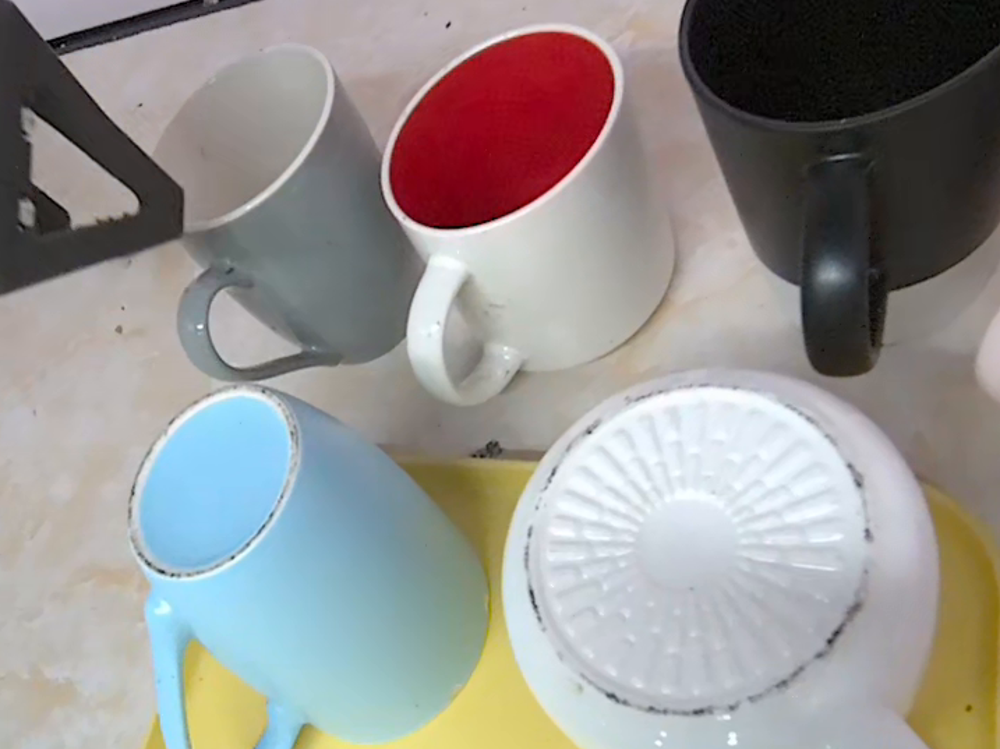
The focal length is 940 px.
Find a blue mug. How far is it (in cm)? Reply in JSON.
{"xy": [314, 568], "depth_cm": 25.1}
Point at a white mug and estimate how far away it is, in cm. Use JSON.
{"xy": [537, 214], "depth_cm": 28.5}
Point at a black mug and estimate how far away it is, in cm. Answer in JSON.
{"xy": [872, 4], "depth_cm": 27.3}
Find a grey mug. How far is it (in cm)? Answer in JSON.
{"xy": [294, 195], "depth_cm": 31.7}
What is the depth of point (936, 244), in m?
0.256
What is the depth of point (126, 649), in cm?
39.2
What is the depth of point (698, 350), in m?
0.333
